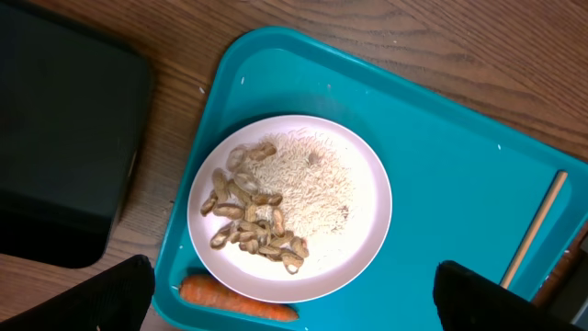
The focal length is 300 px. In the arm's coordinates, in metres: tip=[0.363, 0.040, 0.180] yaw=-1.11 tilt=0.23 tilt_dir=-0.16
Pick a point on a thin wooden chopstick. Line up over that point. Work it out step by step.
Thin wooden chopstick: at (562, 175)
Spot straight below the gripper: (267, 151)
Error right in the image ≈ 0.310 m
Error up in the image ≈ -0.031 m
Image right, in the arm's axes = (cos(yaw), sin(yaw)) = (cos(-1.11), sin(-1.11)) = (0.445, -0.896)
Image up, in the arm's axes = (-sin(yaw), cos(yaw)) = (0.896, 0.445)
Move = error right × image right + error up × image up = 0.310 × (0.445, -0.896) + (-0.031) × (0.896, 0.445) = (0.110, -0.292) m
Goal = tip + move = (0.363, 0.040) + (0.110, -0.292) = (0.473, -0.252) m
Length of the move = √(0.110² + (-0.292)²) = 0.312 m
Lined up before the move (within 0.02 m)? 0.312 ≥ 0.02, so no
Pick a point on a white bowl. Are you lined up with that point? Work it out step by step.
White bowl: at (255, 277)
Spot straight below the gripper: (267, 151)
Error right in the image ≈ -0.013 m
Error up in the image ≈ -0.128 m
Image right, in the arm's axes = (cos(yaw), sin(yaw)) = (cos(-1.11), sin(-1.11)) = (0.445, -0.896)
Image up, in the arm's axes = (-sin(yaw), cos(yaw)) = (0.896, 0.445)
Move = error right × image right + error up × image up = -0.013 × (0.445, -0.896) + (-0.128) × (0.896, 0.445) = (-0.120, -0.045) m
Goal = tip + move = (0.363, 0.040) + (-0.120, -0.045) = (0.243, -0.005) m
Length of the move = √((-0.120)² + (-0.045)²) = 0.128 m
Lined up (within 0.02 m)? 0.128 ≥ 0.02, so no
